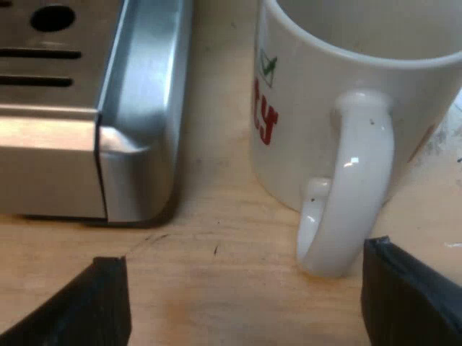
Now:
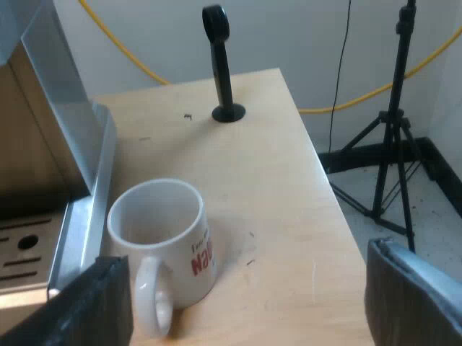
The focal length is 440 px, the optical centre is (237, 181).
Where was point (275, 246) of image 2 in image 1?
out of view
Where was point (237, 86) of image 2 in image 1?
out of view
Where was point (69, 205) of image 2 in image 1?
out of view
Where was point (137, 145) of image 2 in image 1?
out of view
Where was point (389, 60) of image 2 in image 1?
out of view
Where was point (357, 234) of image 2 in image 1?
hidden
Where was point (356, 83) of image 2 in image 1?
out of view
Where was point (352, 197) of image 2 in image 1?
hidden
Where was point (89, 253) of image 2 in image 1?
[178, 69]
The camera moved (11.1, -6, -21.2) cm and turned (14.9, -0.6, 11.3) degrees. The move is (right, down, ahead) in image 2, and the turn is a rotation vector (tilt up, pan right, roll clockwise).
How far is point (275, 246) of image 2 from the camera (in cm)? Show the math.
Same point in image 1: out of view, so can't triangulate
Depth by eye: about 46.0 cm
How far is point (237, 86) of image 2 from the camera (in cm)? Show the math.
Same point in image 1: out of view, so can't triangulate
Depth by eye: about 71.7 cm
